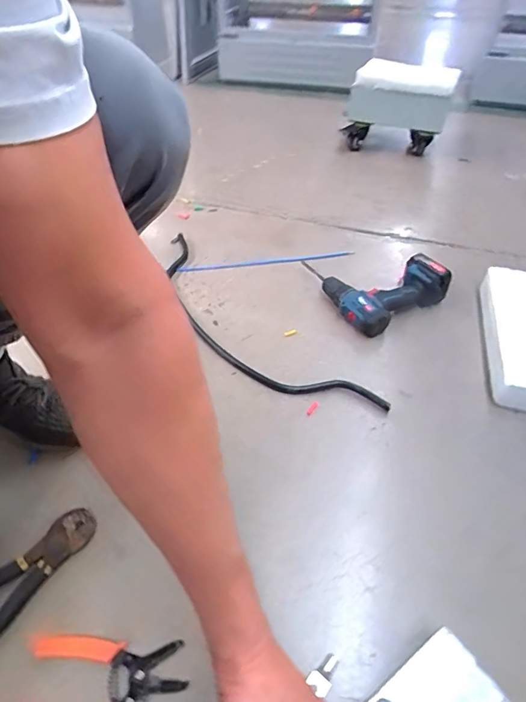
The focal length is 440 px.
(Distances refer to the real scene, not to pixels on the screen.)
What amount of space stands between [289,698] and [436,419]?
492 millimetres

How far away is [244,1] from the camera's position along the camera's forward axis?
2.01 m

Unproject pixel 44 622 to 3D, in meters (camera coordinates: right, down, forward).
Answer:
(-0.231, 0.288, 0.467)

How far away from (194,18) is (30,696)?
2.53 m

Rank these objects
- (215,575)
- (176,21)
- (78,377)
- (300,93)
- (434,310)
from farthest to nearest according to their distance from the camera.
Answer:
(176,21), (300,93), (434,310), (215,575), (78,377)

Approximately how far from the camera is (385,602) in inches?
19.55

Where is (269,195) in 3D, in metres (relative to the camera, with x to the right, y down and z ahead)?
(0.019, -0.437, 1.238)

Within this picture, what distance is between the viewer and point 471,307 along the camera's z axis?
854 millimetres

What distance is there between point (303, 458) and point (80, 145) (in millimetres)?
495

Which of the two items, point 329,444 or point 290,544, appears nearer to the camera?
point 290,544

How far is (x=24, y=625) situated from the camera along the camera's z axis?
0.46m

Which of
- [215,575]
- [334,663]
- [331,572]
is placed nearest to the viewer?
[215,575]

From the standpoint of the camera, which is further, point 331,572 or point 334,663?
point 331,572

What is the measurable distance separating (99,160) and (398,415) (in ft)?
1.99

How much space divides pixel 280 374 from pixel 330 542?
0.26 m

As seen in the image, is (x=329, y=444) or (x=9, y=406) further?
(x=329, y=444)

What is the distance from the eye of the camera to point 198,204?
1119 millimetres

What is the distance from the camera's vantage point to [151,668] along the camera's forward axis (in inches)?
17.27

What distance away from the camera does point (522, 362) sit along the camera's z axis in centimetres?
86.1

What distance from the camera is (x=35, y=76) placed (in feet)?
0.62

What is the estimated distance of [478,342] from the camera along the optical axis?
77.9 cm

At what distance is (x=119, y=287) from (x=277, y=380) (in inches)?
18.55

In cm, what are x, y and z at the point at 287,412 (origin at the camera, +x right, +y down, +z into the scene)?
(3.9, 9.4, 68.0)
